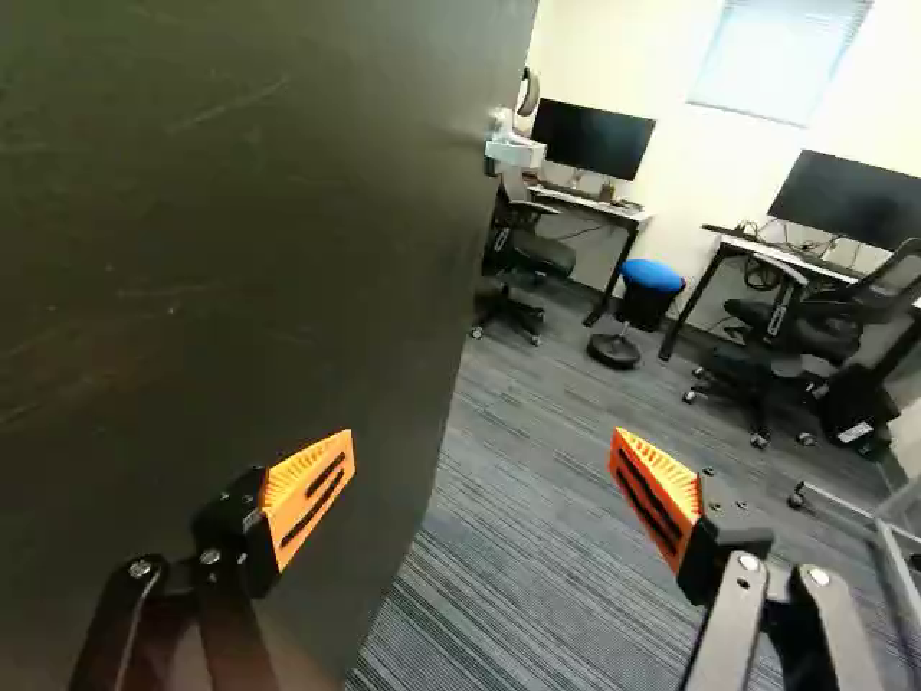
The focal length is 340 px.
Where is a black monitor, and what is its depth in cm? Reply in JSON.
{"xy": [606, 143], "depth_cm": 227.3}
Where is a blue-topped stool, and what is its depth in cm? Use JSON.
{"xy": [654, 284], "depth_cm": 170.4}
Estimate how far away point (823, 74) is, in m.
1.789
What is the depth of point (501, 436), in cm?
139.7
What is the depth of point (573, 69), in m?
2.382
